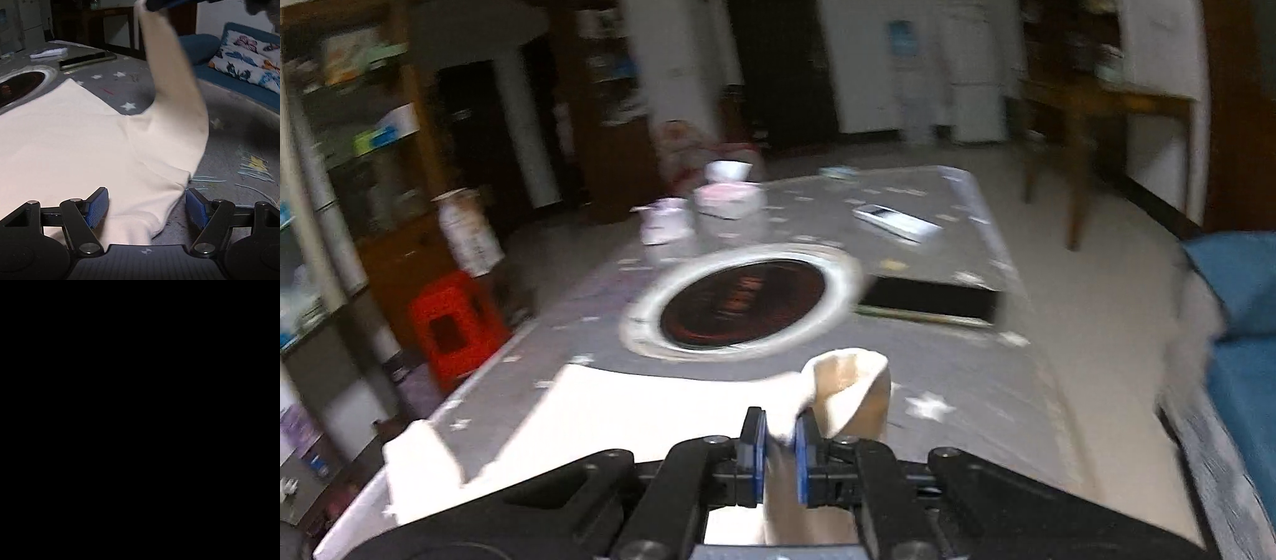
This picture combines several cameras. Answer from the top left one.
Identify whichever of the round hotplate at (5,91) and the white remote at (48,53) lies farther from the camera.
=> the white remote
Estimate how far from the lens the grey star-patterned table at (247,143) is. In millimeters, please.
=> 233 mm
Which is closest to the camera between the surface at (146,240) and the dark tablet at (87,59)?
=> the surface at (146,240)
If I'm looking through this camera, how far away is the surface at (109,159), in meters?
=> 0.210 m
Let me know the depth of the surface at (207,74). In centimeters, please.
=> 122.6 cm
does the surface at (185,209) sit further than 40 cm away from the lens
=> no
